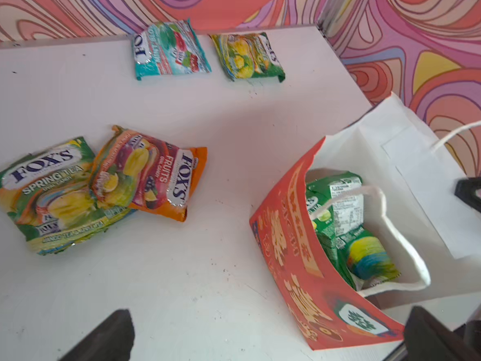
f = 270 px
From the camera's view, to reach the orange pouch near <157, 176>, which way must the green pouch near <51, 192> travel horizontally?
right

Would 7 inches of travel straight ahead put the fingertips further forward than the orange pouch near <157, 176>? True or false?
False

